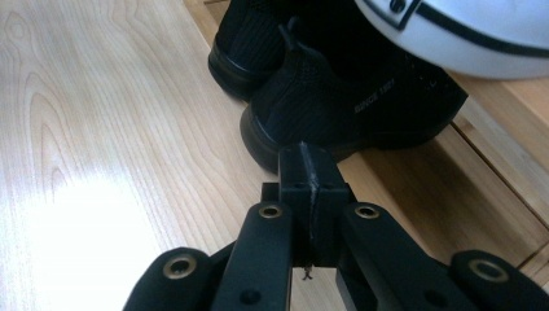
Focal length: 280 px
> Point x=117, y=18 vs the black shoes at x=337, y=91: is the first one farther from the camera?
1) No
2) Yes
2)
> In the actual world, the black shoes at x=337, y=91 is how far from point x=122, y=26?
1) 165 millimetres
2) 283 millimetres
2)
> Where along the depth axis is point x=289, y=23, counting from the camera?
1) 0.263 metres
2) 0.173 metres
2)
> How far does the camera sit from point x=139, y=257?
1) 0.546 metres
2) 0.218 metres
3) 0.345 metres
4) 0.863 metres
2)
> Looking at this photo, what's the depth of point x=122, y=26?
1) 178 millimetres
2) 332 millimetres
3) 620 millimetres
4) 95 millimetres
2)
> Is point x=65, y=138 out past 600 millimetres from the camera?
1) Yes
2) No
2)
